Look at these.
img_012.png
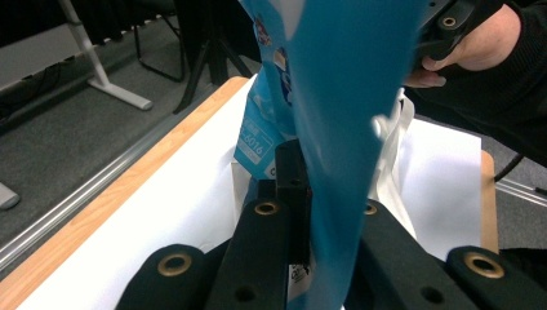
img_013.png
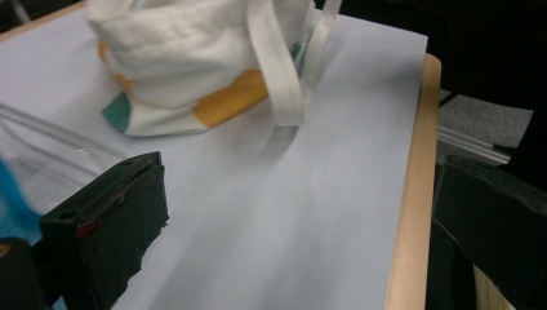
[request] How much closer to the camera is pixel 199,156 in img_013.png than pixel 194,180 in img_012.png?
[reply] 21.0 centimetres
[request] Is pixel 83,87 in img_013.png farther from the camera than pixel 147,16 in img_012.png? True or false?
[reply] False
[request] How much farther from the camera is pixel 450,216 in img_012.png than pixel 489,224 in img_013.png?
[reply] 35.9 centimetres
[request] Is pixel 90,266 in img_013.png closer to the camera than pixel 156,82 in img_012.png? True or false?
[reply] True
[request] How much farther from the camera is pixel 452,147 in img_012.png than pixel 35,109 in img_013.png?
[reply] 24.6 centimetres
